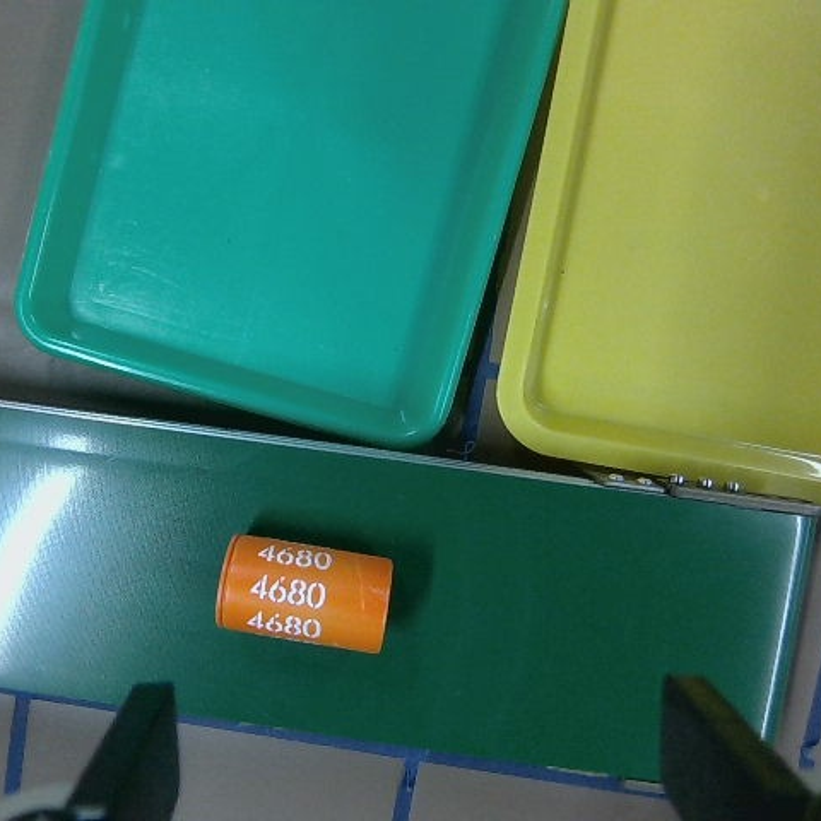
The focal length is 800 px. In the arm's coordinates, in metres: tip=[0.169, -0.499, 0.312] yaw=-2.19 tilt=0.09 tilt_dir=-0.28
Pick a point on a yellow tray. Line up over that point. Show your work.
Yellow tray: at (705, 315)
Going straight down, the gripper lands at: (394, 511)
Offset right in the picture ~ 0.182 m
Offset up in the picture ~ 0.100 m
Picture right, in the arm's axes = (cos(yaw), sin(yaw)) = (cos(-2.19), sin(-2.19)) = (-0.580, -0.814)
Picture up, in the arm's axes = (-sin(yaw), cos(yaw)) = (0.814, -0.580)
Move = offset right * picture right + offset up * picture up = 0.182 * (-0.580, -0.814) + 0.100 * (0.814, -0.580) = (-0.024, -0.206) m
Goal = tip + move = (0.169, -0.499) + (-0.024, -0.206) = (0.145, -0.705) m
Length of the move = sqrt((-0.024)**2 + (-0.206)**2) = 0.207 m
Lined up already (within 0.02 m)? 0.207 >= 0.02, so no
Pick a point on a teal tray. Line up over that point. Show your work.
Teal tray: at (276, 192)
Going straight down, the gripper lands at: (394, 511)
Offset right in the picture ~ -0.063 m
Offset up in the picture ~ 0.178 m
Picture right, in the arm's axes = (cos(yaw), sin(yaw)) = (cos(-2.19), sin(-2.19)) = (-0.580, -0.814)
Picture up, in the arm's axes = (-sin(yaw), cos(yaw)) = (0.814, -0.580)
Move = offset right * picture right + offset up * picture up = -0.063 * (-0.580, -0.814) + 0.178 * (0.814, -0.580) = (0.181, -0.052) m
Goal = tip + move = (0.169, -0.499) + (0.181, -0.052) = (0.350, -0.551) m
Length of the move = sqrt(0.181**2 + (-0.052)**2) = 0.188 m
Lined up already (within 0.02 m)? 0.188 >= 0.02, so no
